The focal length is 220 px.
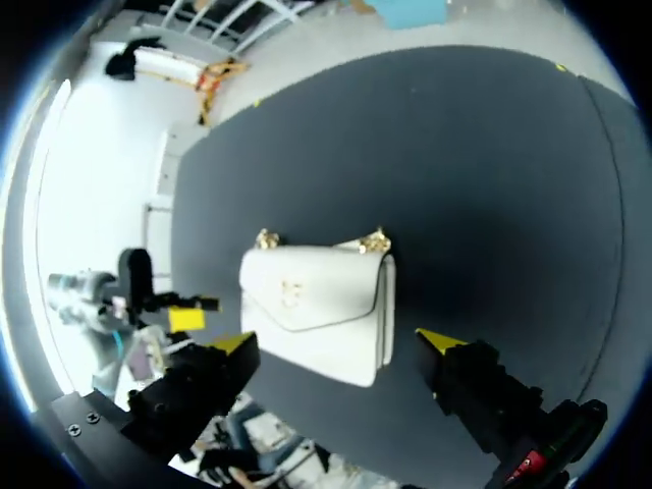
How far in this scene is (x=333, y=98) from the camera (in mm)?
265

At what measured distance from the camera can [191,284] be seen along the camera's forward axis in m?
0.57

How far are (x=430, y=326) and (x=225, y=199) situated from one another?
0.45 metres

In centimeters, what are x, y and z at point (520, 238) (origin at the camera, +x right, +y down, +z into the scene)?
(18.0, -1.4, 15.2)

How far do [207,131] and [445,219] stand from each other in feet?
9.61

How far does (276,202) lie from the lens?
329mm

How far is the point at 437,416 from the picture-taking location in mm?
190

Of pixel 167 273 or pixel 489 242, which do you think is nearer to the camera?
pixel 489 242

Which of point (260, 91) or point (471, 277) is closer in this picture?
point (471, 277)

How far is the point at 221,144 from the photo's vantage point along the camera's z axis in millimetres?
451

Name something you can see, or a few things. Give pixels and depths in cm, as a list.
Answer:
- bag [318, 302]: 21.0 cm

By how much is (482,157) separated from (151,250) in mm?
2606

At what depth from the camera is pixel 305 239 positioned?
29.6 cm

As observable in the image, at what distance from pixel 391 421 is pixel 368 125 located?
15.53 inches

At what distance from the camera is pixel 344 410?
0.27 meters

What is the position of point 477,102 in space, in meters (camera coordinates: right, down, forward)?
(0.163, -0.172, 0.160)

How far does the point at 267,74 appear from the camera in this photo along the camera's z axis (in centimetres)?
152.9

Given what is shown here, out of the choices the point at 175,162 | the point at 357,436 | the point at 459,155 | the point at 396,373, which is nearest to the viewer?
the point at 459,155
